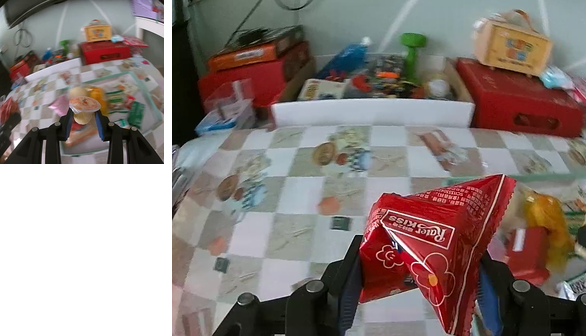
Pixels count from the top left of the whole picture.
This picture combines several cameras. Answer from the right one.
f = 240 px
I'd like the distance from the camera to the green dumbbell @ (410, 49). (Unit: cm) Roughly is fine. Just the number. 61
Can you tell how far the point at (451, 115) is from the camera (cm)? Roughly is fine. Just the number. 45
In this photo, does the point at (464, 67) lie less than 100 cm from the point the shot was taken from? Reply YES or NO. YES
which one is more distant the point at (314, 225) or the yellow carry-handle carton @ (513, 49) yellow carry-handle carton @ (513, 49)
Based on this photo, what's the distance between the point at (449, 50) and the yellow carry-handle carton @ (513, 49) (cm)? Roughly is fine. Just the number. 20
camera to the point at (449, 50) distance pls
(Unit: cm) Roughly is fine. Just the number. 65
